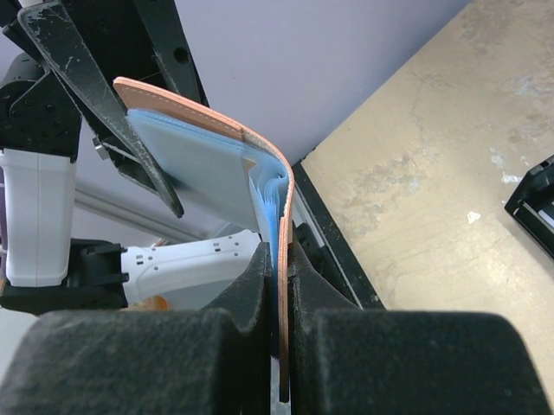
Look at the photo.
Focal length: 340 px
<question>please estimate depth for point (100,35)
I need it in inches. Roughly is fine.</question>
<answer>7in</answer>
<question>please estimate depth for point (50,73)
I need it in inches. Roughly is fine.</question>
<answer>10in</answer>
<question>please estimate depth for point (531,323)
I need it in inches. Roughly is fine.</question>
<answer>15in</answer>
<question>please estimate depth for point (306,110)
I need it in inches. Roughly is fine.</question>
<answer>28in</answer>
